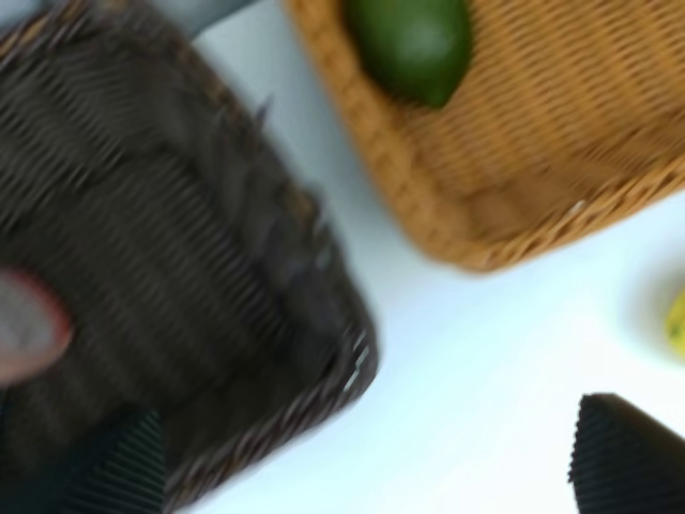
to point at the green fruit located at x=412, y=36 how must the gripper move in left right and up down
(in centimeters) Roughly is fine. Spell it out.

Right: three centimetres and up: five centimetres

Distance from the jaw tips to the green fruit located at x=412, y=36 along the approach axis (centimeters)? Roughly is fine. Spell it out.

Twenty-three centimetres

